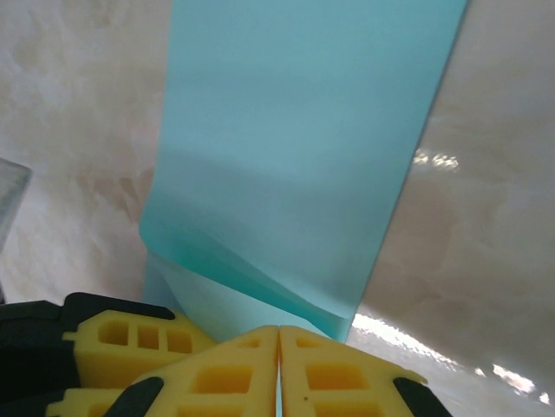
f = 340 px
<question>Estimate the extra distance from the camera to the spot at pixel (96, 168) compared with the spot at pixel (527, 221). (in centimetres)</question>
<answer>approx. 8.1 centimeters</answer>
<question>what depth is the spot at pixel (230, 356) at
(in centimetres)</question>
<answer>approx. 7.2 centimeters</answer>
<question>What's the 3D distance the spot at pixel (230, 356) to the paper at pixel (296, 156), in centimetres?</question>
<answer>approx. 6.2 centimeters</answer>
